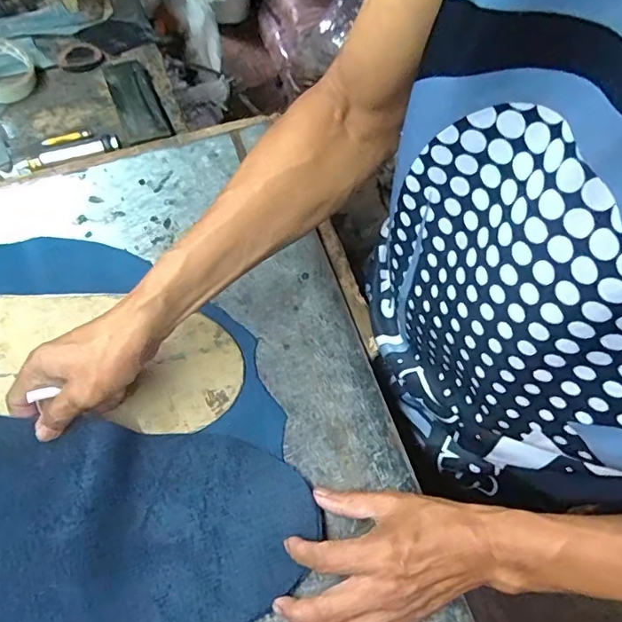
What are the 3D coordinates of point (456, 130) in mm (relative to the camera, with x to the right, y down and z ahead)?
(73, -92, 263)

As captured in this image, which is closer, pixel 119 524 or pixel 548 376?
pixel 548 376

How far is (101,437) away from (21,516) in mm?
77

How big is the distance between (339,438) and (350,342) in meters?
0.091

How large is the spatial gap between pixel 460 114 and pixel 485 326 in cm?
11.8

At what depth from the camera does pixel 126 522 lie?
1.224 feet

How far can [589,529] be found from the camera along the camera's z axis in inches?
13.25

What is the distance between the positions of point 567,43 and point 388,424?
321 millimetres

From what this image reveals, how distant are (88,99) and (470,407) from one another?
586mm

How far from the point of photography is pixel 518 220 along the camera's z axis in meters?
0.254

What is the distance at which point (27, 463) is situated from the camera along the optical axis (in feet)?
1.237

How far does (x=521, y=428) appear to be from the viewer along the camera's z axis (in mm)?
329

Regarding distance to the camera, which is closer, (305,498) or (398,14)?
(398,14)

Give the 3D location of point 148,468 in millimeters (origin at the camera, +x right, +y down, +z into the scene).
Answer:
(-131, 127, 396)

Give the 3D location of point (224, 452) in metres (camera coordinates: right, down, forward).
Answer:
(-0.074, 0.120, 0.422)

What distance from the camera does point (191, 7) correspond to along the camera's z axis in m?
1.027

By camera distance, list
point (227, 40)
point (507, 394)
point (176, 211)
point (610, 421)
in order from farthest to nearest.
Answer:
point (227, 40) > point (176, 211) > point (507, 394) > point (610, 421)

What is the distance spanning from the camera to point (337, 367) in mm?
470

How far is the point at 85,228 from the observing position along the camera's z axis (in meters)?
0.513

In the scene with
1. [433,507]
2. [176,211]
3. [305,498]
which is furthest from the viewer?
[176,211]

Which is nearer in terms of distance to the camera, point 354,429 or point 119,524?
point 119,524

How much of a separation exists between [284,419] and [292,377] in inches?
1.56

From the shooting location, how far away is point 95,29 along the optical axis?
0.701 m
